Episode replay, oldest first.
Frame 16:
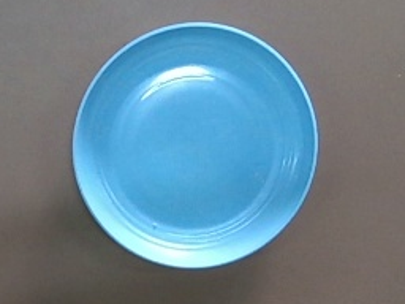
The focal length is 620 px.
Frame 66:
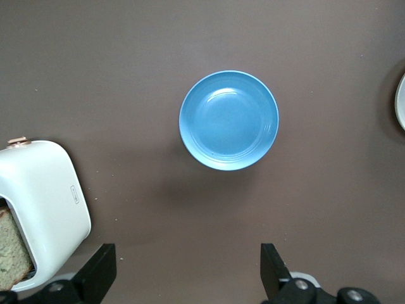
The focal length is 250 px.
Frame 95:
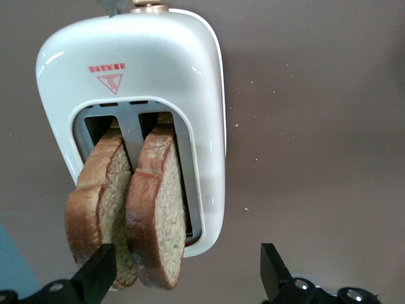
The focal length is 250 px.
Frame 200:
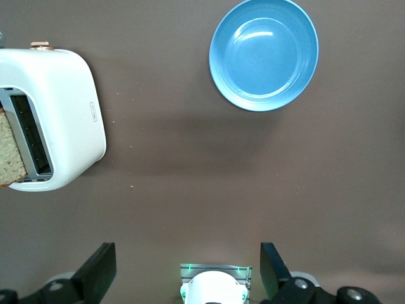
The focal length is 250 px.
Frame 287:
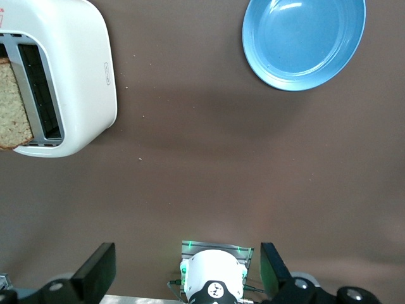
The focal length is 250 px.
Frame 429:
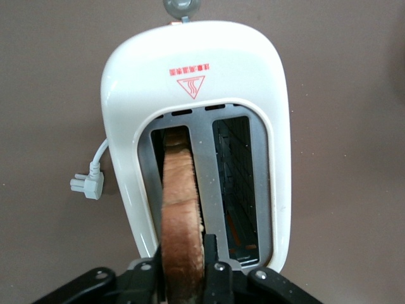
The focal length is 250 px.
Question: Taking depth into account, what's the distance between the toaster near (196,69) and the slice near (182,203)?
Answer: Around 0.079 m.

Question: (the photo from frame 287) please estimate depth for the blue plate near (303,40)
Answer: Around 0.428 m.

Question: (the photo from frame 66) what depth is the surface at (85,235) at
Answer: Around 0.515 m.

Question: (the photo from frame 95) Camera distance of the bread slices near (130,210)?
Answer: Around 0.142 m.

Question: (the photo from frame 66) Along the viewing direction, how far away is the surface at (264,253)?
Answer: Around 0.146 m.

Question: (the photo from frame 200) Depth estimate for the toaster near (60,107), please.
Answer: Around 0.379 m.

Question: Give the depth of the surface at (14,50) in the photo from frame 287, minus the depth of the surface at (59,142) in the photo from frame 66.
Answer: -0.196 m.

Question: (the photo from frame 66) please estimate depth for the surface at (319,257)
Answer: Around 0.599 m.

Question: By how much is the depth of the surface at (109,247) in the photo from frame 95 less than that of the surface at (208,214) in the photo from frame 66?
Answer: 0.416 m.

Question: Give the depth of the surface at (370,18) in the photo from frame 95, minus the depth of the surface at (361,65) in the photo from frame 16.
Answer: -0.267 m.

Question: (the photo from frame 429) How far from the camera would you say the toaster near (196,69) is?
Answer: Around 0.148 m.

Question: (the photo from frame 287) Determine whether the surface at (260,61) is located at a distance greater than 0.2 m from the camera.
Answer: Yes.

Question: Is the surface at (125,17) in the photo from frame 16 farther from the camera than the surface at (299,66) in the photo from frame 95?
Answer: Yes.

